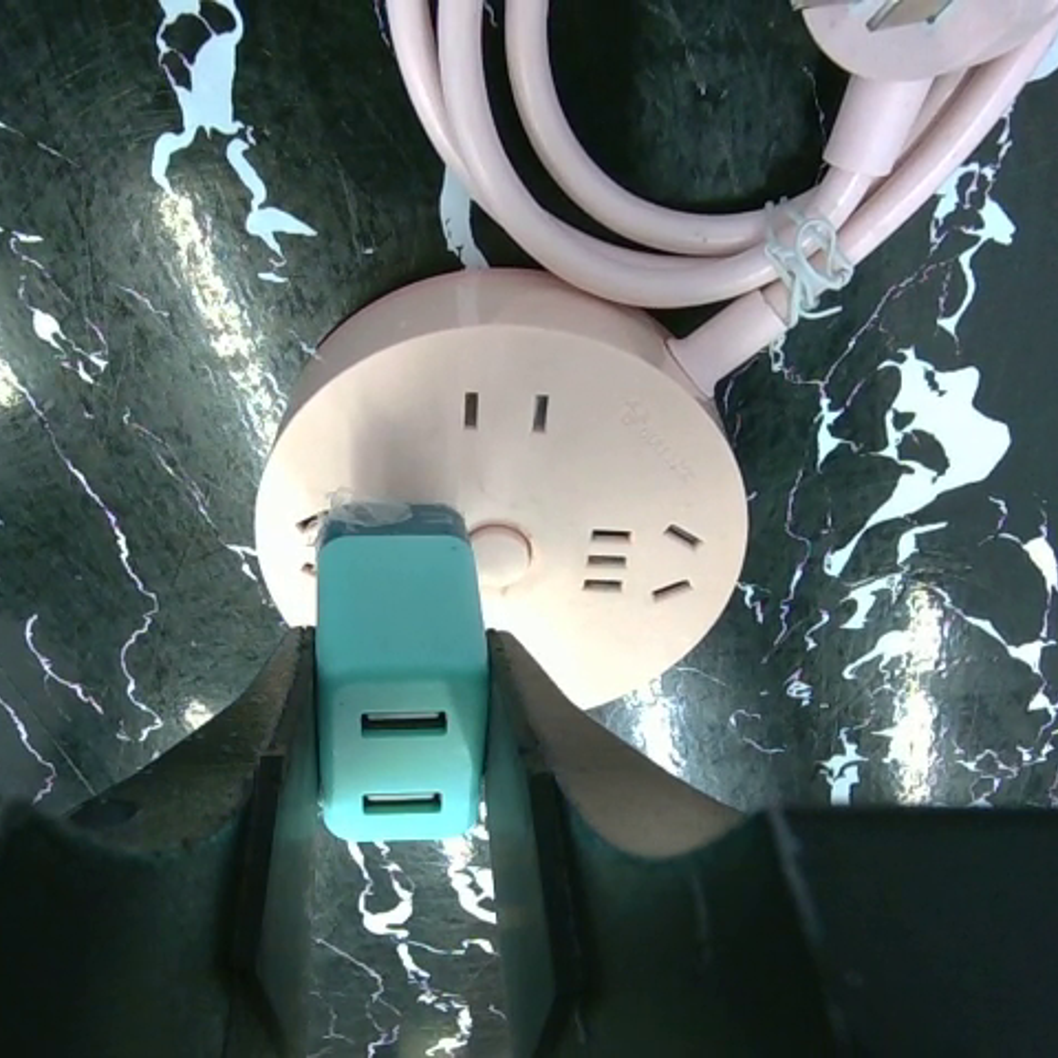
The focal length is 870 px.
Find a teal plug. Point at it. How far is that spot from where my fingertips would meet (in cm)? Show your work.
Where the fingertips would meet: at (406, 651), depth ≈ 14.9 cm
Teal plug: at (400, 638), depth ≈ 12.9 cm
Forward = object depth - fingertip depth = 12.9 - 14.9 = -2.0 cm
Right of the fingertips ≈ -0.1 cm
Down from the fingertips ≈ -0.5 cm
Total distance = sqrt(forward^2 + right^2 + down^2) = sqrt((-2.0)^2 + (-0.1)^2 + (-0.5)^2) = 2.1 cm
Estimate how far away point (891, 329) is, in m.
0.173
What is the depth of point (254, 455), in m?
0.202
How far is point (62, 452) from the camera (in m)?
0.205
